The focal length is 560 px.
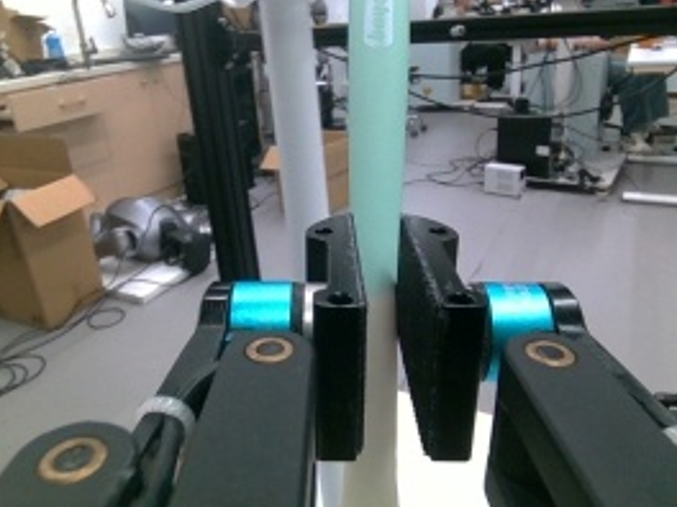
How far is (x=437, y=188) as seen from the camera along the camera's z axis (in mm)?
3233

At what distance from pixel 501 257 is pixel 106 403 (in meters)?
1.62

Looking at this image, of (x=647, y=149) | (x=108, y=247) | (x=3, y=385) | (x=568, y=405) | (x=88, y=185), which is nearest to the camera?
(x=568, y=405)

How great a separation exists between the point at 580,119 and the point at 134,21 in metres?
2.66

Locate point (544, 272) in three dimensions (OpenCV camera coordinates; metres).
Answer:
(0.816, 0.075, 2.229)

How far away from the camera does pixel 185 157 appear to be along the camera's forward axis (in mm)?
3127

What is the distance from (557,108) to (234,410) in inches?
134.97

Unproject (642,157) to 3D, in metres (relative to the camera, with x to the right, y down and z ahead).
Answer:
(1.896, -0.602, 3.498)

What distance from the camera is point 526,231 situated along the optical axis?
8.528ft

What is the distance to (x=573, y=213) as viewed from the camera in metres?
2.75

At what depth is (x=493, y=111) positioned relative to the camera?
188.71 inches

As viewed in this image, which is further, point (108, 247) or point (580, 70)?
point (580, 70)

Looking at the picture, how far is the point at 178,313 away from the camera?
2089 mm

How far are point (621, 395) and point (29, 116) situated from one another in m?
2.77

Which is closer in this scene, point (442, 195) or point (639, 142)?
point (442, 195)

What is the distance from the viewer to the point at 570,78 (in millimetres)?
3149

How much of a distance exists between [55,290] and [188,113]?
1564 mm

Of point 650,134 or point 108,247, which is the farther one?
point 650,134

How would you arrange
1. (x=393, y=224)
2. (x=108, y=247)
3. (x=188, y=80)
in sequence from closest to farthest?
1. (x=393, y=224)
2. (x=188, y=80)
3. (x=108, y=247)

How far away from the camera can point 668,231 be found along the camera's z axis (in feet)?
8.22

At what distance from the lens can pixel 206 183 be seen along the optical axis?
1.30 meters

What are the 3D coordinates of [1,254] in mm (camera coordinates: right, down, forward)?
(-1212, 5, 1959)
